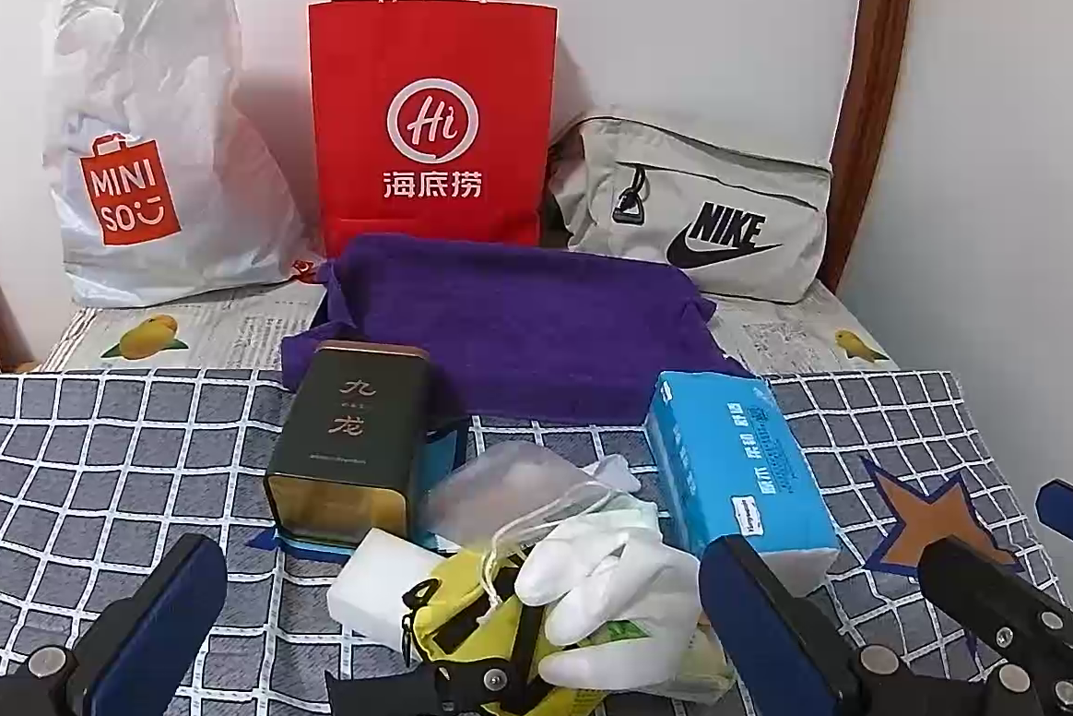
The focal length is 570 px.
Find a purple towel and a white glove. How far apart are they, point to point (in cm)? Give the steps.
Purple towel: pixel (527, 333), depth ~ 49.7 cm
White glove: pixel (604, 566), depth ~ 22.4 cm
Offset in the image plane ~ 11.8 cm
Depth offset = 49.7 - 22.4 = 27.3 cm
Straight-line distance = sqrt(offset in the image plane**2 + depth offset**2) = sqrt(11.8**2 + 27.3**2) = 29.7 cm
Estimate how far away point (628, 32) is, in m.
0.567
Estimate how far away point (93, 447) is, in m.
0.355
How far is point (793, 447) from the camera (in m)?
0.323
